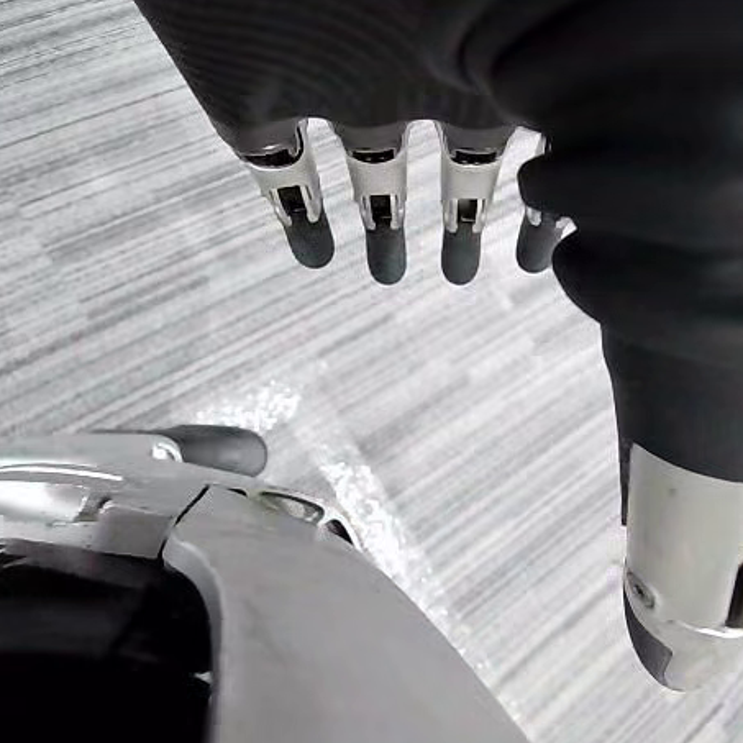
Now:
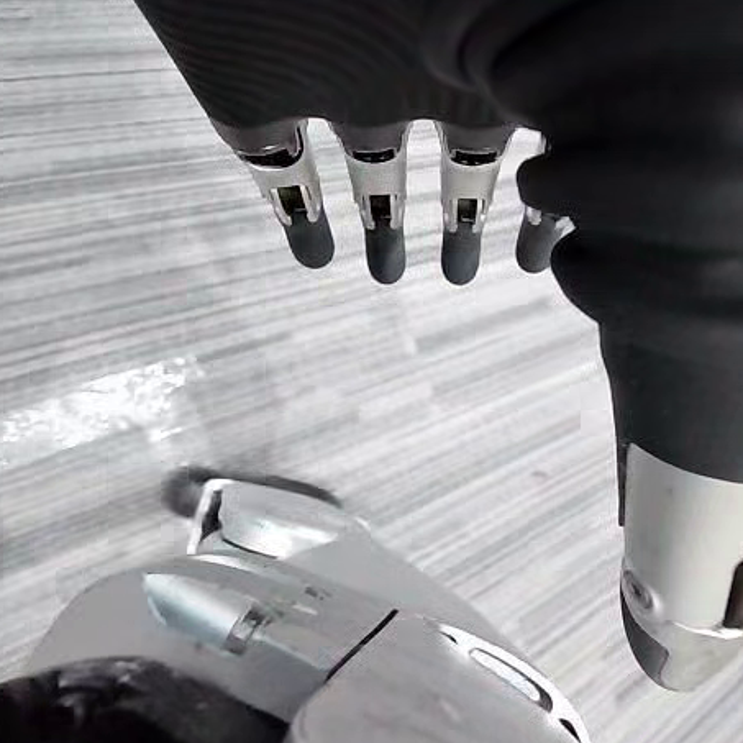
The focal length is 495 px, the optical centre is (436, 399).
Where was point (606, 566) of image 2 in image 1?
hidden
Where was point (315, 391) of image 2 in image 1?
[426, 363]
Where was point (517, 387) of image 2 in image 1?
hidden
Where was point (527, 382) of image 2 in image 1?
hidden
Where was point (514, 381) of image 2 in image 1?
hidden
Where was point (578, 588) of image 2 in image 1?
hidden
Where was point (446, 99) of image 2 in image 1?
on the gripper
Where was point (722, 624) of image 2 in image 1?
on the gripper
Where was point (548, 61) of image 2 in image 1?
on the gripper
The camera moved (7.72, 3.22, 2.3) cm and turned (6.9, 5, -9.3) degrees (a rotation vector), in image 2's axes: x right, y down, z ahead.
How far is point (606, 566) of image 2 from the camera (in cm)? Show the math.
In image 1: hidden, so can't triangulate
Depth by eye ≈ 76.4 cm
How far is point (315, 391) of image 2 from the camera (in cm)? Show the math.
In image 1: (426, 363)
Lens distortion: small
Without the rotation = (426, 363) rotated by (-6.9, -5, 9.3) degrees = (384, 418)
Parallax in x = 384 - 315 = 69 px
Pixels from centre = 384 - 436 = -52 px
Depth = (focal length × move right - pixels from centre × move ahead) / parallax = (495 × 7.72 - (-52) × 2.3) / 69 = (3821.4 - (-119.6)) / 69 = 3941 / 69 = 57.1 cm
